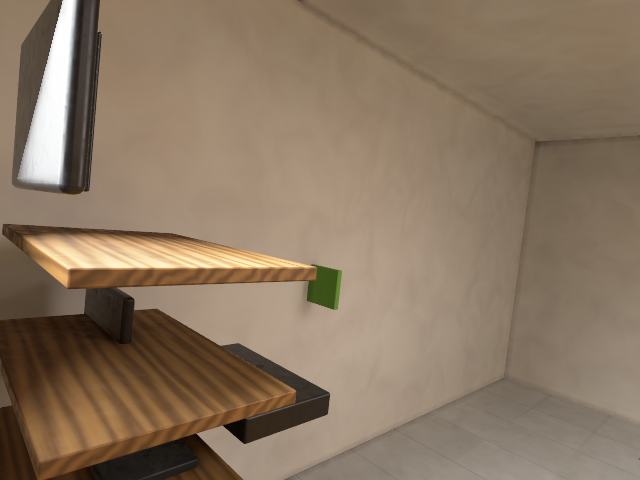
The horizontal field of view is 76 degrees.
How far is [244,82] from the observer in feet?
7.589

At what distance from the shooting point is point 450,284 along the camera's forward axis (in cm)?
421.2

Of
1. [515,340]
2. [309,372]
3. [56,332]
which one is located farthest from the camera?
[515,340]

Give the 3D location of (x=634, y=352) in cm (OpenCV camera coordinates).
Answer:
(348.5, 124.7, 450.4)

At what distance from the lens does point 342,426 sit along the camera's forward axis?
3259 mm

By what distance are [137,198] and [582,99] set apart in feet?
12.460

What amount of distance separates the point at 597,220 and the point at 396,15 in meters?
3.786

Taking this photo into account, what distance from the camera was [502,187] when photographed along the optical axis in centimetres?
481.3

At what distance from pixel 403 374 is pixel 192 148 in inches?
110.14

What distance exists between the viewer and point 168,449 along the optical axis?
1.371 m

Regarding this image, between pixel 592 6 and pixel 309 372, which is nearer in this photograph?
pixel 592 6

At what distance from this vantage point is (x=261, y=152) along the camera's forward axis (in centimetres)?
244.4

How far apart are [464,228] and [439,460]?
87.36 inches

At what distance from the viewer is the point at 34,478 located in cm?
120.7

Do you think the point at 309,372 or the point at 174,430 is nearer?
the point at 174,430

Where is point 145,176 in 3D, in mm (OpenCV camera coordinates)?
(-857, -312, 1997)

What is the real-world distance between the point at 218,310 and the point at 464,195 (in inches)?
114.84

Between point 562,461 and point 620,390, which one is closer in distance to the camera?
point 562,461

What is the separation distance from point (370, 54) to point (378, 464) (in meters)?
3.135

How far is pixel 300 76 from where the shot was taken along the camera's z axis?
2.581 m

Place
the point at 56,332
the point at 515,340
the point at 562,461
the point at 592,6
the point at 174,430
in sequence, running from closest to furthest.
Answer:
the point at 174,430
the point at 56,332
the point at 592,6
the point at 562,461
the point at 515,340

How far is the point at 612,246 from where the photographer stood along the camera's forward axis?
4.691m

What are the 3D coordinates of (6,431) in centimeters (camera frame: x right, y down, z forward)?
(-109.7, 67.0, 142.3)
